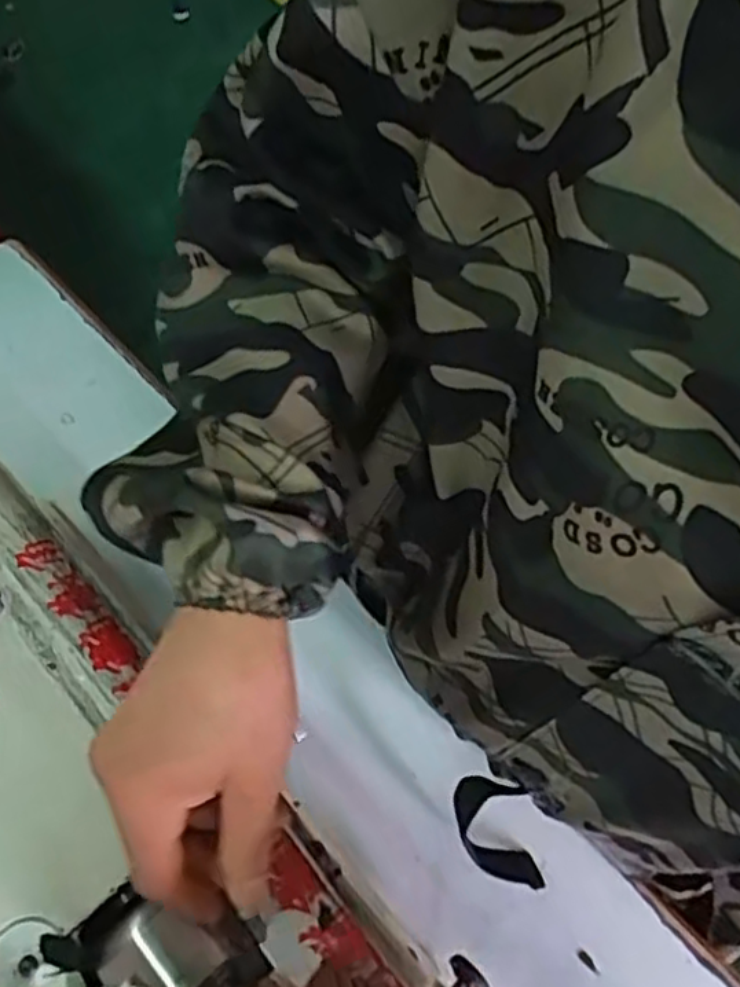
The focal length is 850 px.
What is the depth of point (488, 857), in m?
0.468
